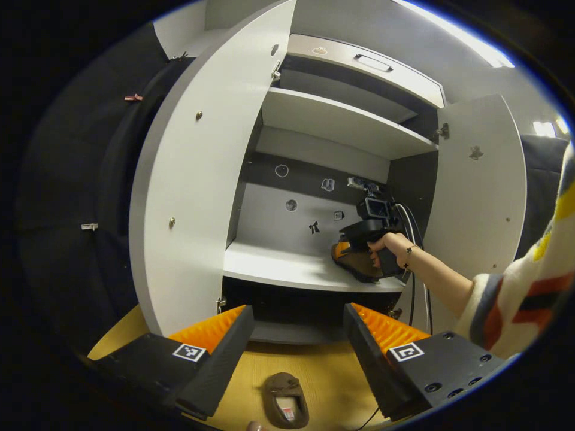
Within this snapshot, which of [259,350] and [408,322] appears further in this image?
[259,350]

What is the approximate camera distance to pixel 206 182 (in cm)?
20.0

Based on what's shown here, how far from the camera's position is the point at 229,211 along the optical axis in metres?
0.347

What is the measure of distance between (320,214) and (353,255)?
246mm

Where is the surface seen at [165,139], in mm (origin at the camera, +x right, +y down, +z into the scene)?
(-79, -56, 96)

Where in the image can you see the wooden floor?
[329,383]

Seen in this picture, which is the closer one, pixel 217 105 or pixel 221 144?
pixel 217 105

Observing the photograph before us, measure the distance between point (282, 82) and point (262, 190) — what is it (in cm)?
45.1

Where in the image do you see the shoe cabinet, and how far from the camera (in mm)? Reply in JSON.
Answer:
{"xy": [335, 126], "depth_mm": 489}

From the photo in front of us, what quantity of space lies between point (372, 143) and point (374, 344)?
0.623 meters

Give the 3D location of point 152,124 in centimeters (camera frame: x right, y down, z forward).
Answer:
(-8.9, -6.8, 8.8)

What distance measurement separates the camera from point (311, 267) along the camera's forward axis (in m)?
0.473

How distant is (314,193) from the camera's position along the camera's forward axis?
643mm

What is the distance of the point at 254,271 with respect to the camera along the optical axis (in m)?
0.378

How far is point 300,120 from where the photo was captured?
20.00 inches

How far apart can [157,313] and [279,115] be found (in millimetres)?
580

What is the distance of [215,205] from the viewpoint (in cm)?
25.1

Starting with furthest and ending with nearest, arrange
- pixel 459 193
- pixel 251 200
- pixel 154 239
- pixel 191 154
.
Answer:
pixel 251 200, pixel 459 193, pixel 191 154, pixel 154 239

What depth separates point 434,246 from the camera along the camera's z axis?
0.350m
